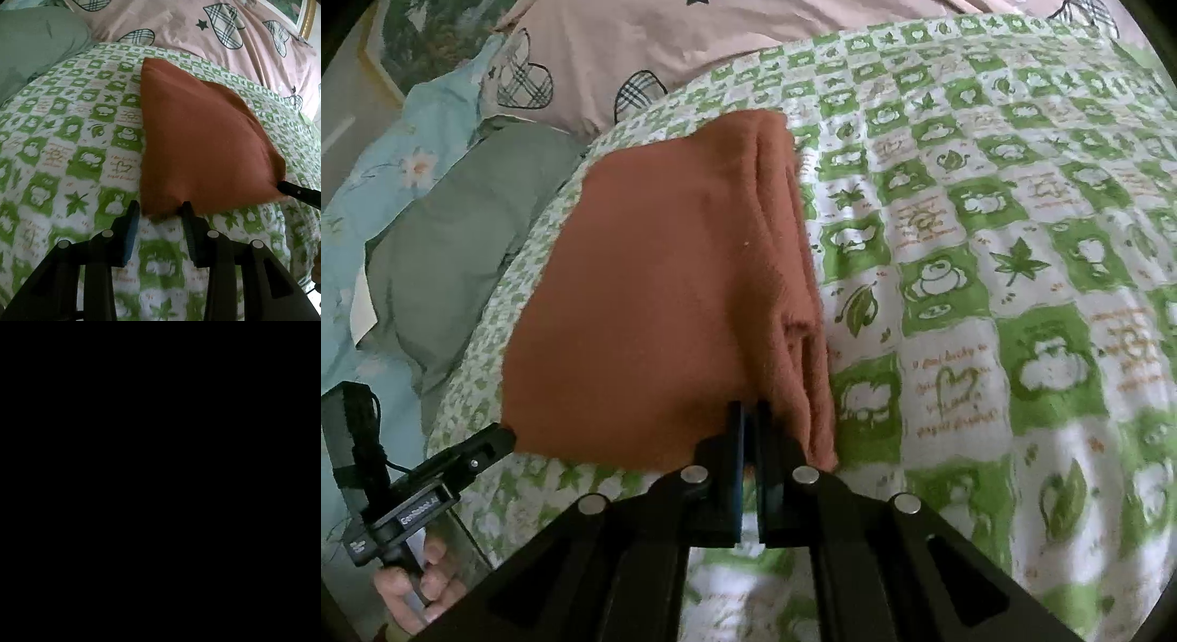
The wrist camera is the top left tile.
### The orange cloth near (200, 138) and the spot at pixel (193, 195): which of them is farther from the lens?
The orange cloth near (200, 138).

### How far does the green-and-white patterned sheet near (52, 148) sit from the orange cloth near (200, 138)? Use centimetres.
17.4 cm.

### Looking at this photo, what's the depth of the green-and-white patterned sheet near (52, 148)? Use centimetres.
15.1 cm.

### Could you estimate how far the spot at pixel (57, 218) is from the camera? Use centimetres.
10.7 cm.

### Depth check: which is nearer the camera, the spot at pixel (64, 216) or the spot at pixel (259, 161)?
The spot at pixel (64, 216).

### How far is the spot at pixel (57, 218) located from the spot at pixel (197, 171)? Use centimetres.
13.9 cm.

